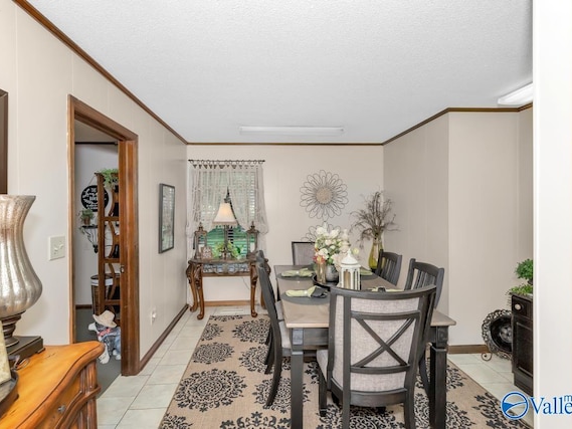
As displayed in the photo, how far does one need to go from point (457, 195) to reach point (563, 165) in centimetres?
254

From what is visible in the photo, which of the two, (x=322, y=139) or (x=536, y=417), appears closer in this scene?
(x=536, y=417)

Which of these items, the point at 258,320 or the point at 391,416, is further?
the point at 258,320

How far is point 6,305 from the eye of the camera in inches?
38.5

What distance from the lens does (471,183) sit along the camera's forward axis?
126 inches

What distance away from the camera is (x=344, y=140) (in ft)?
15.1

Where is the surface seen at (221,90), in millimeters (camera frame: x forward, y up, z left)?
(2655, 1078, 561)

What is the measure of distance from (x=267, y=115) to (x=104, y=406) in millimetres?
3011

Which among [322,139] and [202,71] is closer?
[202,71]

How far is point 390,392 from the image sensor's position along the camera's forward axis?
1.73 meters

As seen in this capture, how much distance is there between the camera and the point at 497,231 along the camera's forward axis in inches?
127

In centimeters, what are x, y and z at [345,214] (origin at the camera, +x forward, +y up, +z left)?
(487, 0, -94)

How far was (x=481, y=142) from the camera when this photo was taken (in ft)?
10.5

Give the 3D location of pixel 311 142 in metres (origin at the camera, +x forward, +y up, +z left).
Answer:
(4.71, 1.12, -0.39)

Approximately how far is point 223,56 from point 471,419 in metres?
3.10

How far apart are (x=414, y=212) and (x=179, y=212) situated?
10.5 feet

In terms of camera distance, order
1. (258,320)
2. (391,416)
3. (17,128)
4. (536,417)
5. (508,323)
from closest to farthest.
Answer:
(536,417) → (17,128) → (391,416) → (508,323) → (258,320)

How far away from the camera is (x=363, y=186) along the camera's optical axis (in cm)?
491

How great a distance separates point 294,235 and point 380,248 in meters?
1.33

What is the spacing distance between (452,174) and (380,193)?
1724mm

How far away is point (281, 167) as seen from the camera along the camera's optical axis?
4792 millimetres

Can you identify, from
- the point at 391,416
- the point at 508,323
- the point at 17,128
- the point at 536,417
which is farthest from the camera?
the point at 508,323

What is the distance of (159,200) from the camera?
3453 mm
